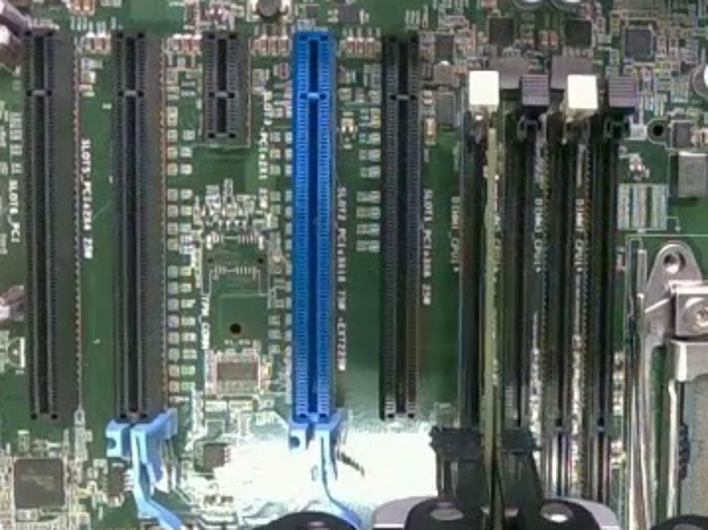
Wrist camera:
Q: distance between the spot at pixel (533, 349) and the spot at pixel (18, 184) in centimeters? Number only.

12.9

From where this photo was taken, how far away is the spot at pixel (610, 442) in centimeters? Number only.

18.8

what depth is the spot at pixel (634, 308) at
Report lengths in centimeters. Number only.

18.5

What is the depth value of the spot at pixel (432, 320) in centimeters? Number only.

19.0

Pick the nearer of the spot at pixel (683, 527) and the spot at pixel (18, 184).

spot at pixel (683, 527)

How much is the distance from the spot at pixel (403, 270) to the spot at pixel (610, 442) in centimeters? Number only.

6.7

